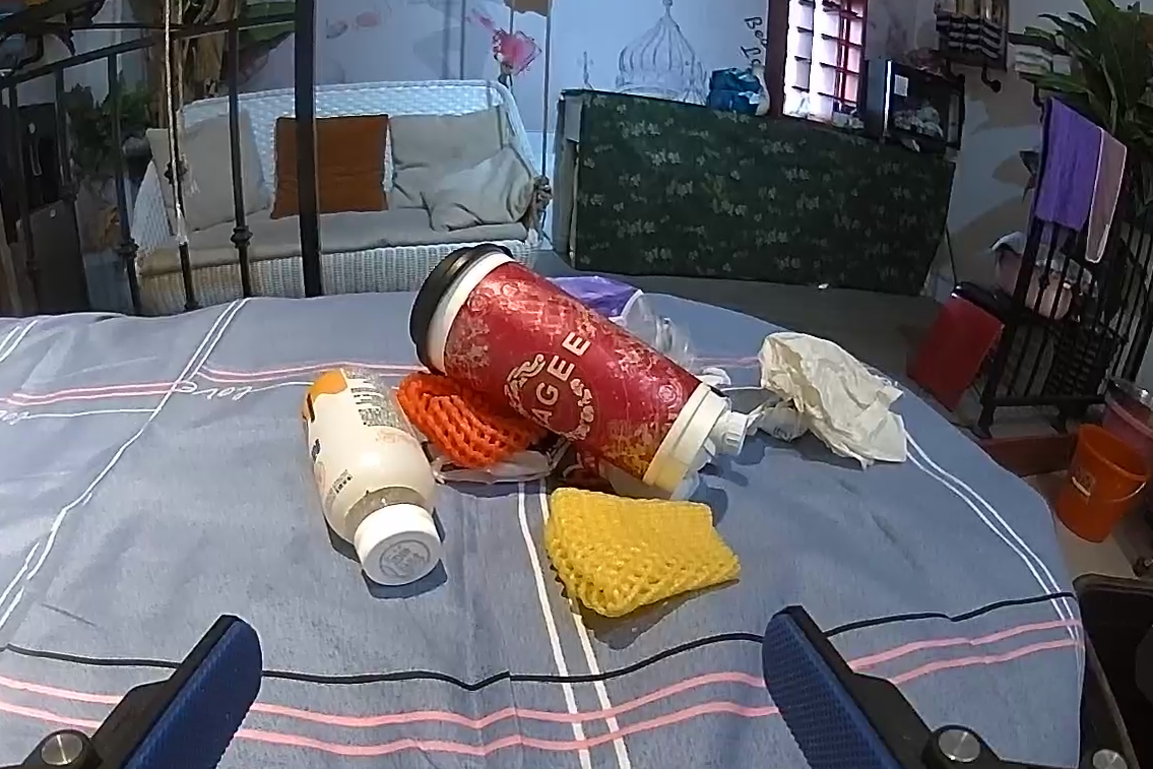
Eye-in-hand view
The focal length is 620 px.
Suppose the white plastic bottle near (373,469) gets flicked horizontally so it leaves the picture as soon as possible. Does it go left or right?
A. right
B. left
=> B. left
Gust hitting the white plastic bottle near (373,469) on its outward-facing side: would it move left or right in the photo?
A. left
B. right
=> B. right
